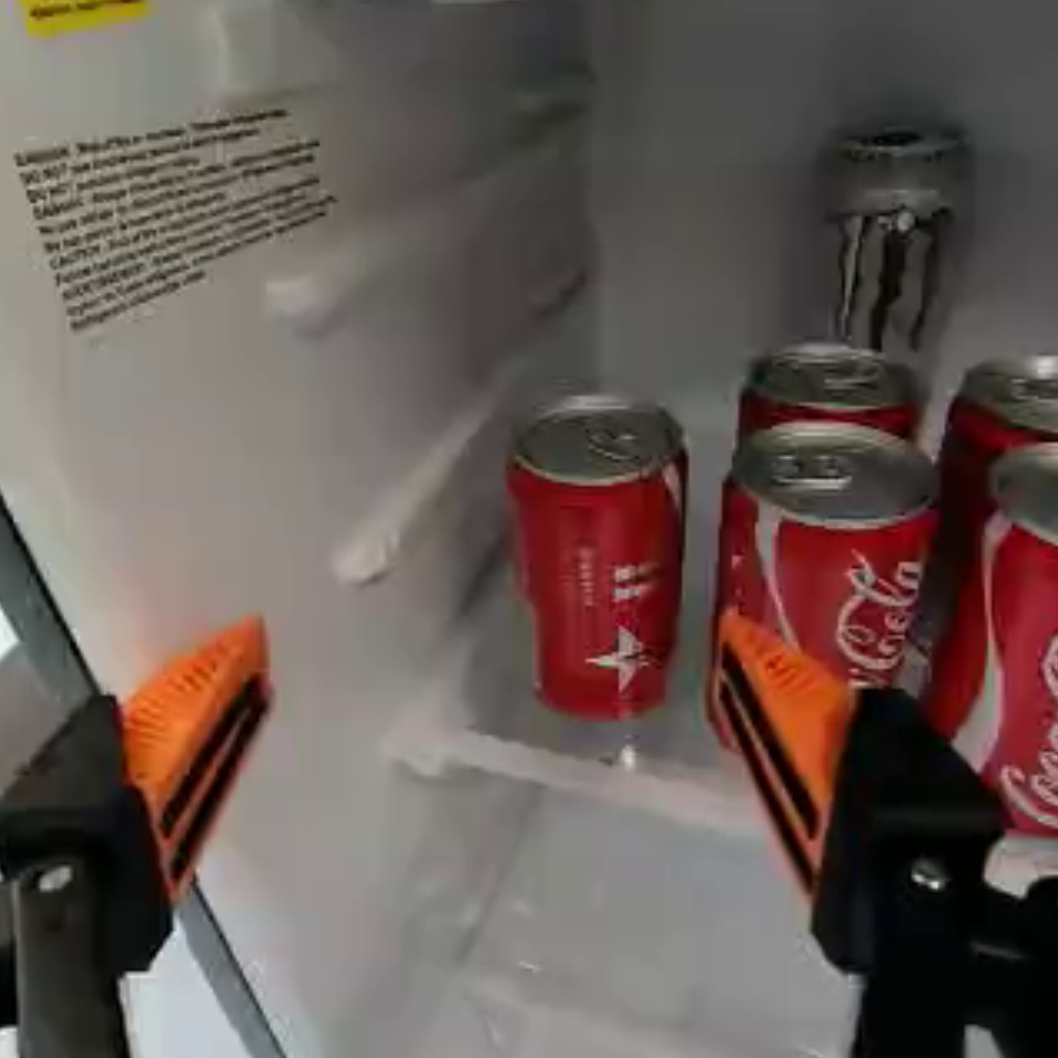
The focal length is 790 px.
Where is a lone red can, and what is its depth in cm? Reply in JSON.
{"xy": [603, 560], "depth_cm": 23.7}
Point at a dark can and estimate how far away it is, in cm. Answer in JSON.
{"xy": [893, 254], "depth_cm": 32.9}
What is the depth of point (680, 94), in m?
0.387
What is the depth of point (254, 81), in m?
0.177
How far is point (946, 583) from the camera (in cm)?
23.3
